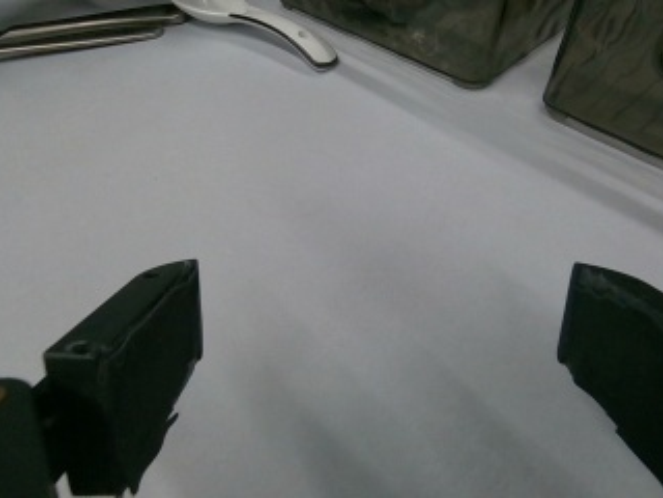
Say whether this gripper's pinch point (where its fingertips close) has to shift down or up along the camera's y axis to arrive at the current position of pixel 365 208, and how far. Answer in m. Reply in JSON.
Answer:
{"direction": "up", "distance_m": 0.022}

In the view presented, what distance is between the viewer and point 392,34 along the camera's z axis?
22.0 centimetres

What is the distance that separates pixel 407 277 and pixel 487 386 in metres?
0.042

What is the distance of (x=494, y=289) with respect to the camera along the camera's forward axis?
142mm

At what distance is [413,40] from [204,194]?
0.123 metres

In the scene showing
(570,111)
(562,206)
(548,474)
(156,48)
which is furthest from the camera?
(156,48)

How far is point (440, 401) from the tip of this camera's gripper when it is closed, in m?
0.041

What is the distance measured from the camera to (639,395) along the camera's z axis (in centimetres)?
7.0

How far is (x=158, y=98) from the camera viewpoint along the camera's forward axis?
22.5cm

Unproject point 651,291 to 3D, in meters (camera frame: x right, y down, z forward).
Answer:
(0.054, 0.007, 0.075)

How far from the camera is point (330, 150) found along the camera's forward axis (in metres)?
0.189

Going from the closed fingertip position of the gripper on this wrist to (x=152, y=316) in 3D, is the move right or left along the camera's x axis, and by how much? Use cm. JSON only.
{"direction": "left", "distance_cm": 3.8}

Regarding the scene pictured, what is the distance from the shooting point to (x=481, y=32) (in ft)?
0.613

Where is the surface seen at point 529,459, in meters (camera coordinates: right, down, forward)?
(0.049, 0.053, 0.111)

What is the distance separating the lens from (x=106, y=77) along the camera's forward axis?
0.797 feet

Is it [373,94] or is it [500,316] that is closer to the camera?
[500,316]

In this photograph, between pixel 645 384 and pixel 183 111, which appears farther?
pixel 183 111

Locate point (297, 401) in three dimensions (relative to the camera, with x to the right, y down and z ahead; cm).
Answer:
(-1.0, 4.2, 12.6)

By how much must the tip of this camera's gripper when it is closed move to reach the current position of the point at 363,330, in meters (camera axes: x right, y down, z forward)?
(0.000, 0.018, 0.025)

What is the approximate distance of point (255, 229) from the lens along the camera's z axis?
166mm

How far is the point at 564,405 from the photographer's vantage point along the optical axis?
0.389 feet

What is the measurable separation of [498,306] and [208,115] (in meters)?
0.155

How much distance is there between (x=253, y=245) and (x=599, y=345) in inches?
4.43

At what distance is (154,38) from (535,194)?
9.07 inches

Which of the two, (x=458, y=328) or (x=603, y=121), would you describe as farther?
(x=603, y=121)

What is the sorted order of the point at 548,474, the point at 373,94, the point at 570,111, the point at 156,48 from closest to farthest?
the point at 548,474, the point at 570,111, the point at 373,94, the point at 156,48

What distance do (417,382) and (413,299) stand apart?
0.027 metres
